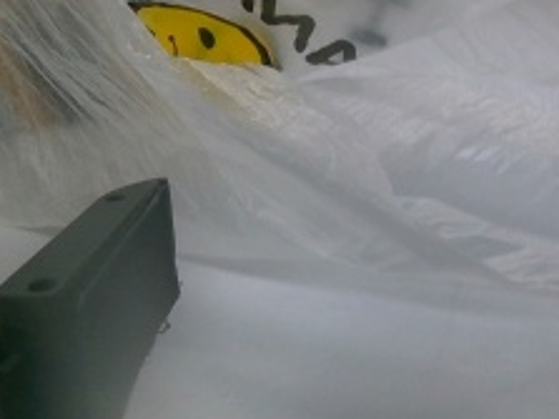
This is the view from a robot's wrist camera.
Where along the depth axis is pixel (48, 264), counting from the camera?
3.1 inches.
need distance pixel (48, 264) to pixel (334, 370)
5.4 inches.
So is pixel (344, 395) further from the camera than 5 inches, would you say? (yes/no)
Yes.
